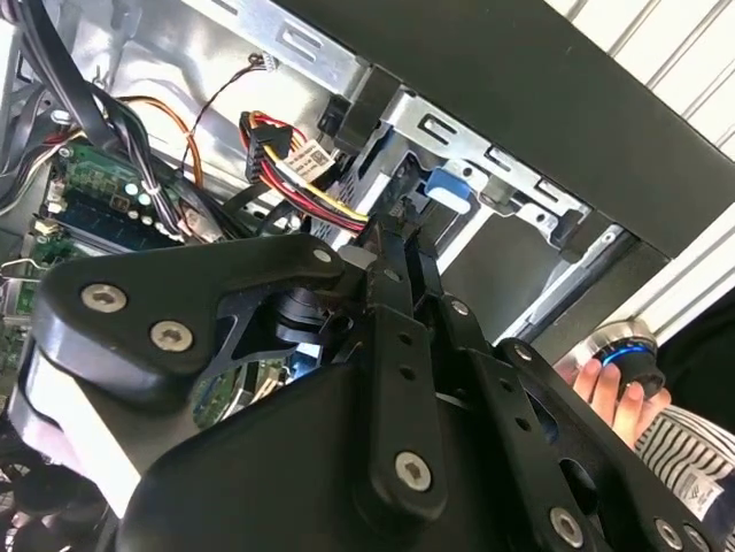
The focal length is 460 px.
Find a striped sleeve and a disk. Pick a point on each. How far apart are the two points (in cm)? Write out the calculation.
Striped sleeve: pixel (678, 454), depth ≈ 68.7 cm
Disk: pixel (447, 190), depth ≈ 15.6 cm
Difference across the image ≈ 54.3 cm
Depth difference = 68.7 − 15.6 = 53.1 cm
Straight-line distance = √(difference across the image² + depth difference²) = √(54.3² + 53.1²) = 75.9 cm
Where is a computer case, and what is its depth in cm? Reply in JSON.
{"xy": [517, 69], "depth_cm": 12.6}
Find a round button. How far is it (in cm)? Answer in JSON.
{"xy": [626, 346], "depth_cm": 41.6}
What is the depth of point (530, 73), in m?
0.13
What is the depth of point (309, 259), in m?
0.11
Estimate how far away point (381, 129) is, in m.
0.20
